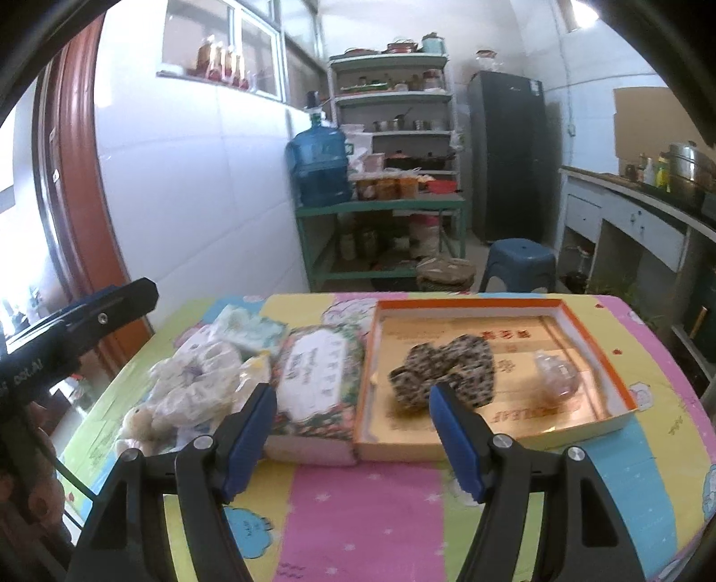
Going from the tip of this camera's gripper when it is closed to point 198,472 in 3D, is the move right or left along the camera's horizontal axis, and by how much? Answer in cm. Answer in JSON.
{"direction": "left", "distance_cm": 4.4}

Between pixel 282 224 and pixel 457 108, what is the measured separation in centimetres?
205.3

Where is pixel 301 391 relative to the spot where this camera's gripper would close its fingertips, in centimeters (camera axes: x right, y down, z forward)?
(-4.6, 3.1, 9.6)

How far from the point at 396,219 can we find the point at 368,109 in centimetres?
113.4

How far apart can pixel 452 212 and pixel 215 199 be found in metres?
1.97

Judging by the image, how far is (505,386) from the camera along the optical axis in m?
0.26

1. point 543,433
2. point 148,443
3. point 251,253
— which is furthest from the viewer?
point 251,253

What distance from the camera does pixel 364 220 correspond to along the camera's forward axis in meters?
2.03

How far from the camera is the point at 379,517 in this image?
0.565 ft

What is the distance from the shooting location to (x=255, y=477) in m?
0.21

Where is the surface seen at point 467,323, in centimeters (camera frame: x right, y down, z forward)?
(16.2, 1.6, 37.2)

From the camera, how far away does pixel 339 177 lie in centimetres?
122.1

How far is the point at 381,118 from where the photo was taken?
202.0 cm

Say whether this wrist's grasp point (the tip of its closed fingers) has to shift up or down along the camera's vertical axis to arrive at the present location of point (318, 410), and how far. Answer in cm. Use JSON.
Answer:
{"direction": "down", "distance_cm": 4.2}

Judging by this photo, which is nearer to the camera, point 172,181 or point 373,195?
point 172,181

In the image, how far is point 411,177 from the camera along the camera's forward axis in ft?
3.79

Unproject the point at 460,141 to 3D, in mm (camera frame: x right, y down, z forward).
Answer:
(842, -1361, 1757)

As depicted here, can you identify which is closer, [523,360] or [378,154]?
[523,360]

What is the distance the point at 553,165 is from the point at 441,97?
110.0 centimetres

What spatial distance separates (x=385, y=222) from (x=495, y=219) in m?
0.93

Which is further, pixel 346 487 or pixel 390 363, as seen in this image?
pixel 390 363

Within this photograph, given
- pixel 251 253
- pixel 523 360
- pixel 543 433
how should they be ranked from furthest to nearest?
pixel 251 253
pixel 523 360
pixel 543 433

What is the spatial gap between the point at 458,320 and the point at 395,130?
2182 mm

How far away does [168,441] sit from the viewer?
8.66 inches

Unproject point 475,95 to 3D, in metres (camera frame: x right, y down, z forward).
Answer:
(0.987, -1.778, 1.555)

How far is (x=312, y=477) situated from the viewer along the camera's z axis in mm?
210

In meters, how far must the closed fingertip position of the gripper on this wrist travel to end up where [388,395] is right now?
0.16
